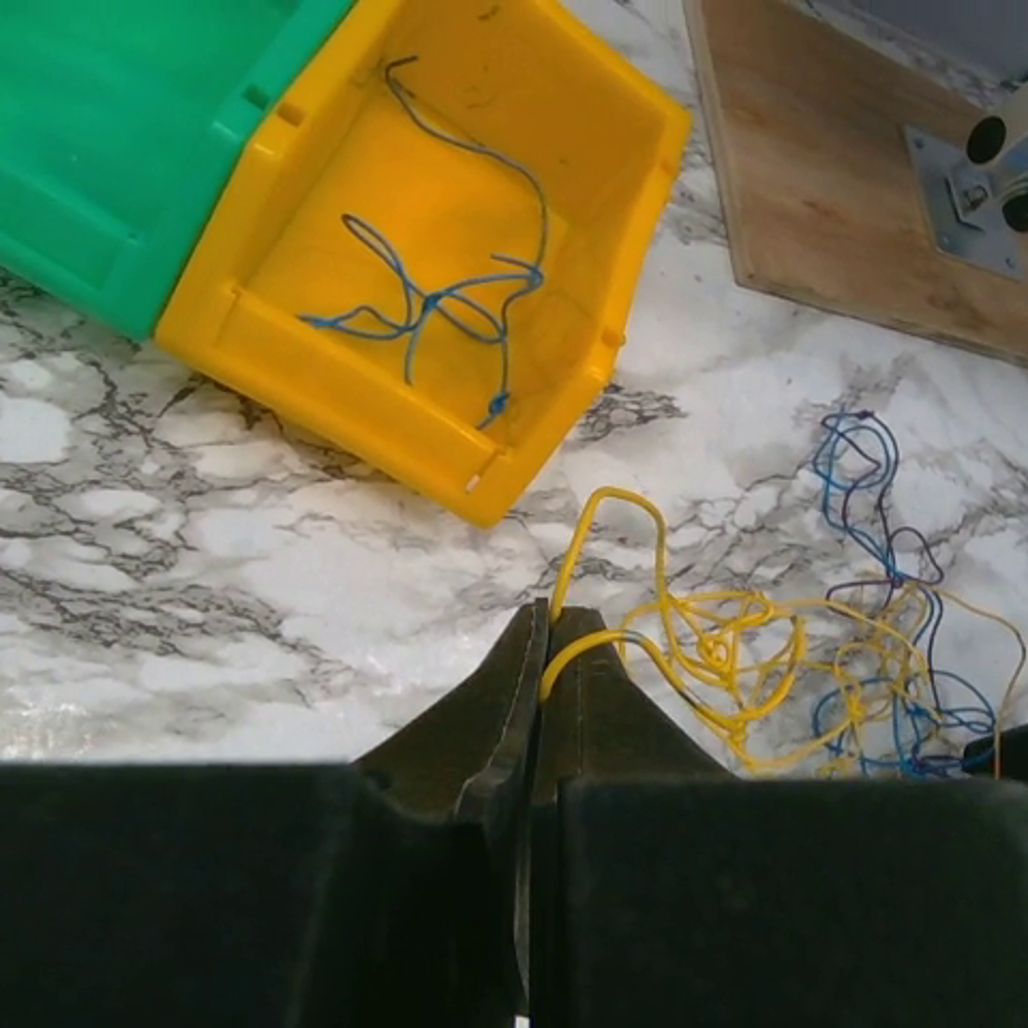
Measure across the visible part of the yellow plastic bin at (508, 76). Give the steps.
Real size ≈ 12.0 cm
Opposite edges: (265, 123), (624, 322)
Apparent size = √((624 - 265)² + (322 - 123)²) = 410 px
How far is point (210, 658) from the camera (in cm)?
25.3
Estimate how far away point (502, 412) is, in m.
0.31
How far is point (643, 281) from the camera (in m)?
0.40
